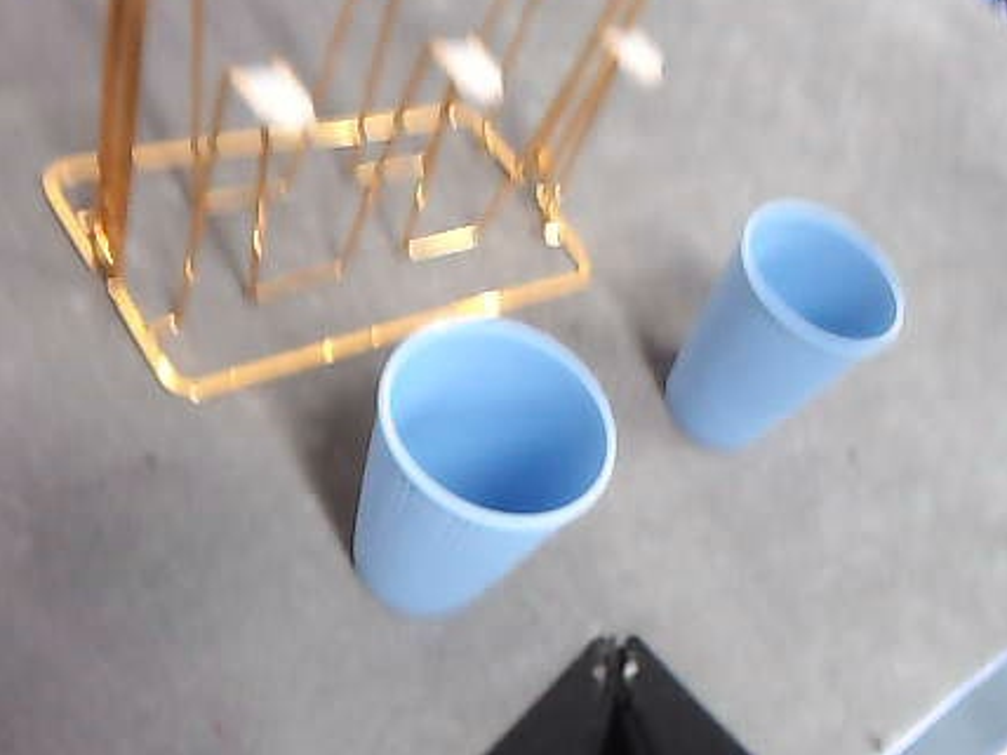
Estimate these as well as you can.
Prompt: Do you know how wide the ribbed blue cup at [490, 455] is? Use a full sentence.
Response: Width-wise, the ribbed blue cup at [490, 455] comes in at 7.9 cm.

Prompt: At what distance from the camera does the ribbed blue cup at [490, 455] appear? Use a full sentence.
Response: The ribbed blue cup at [490, 455] has a depth from the camera of 42.9 cm.

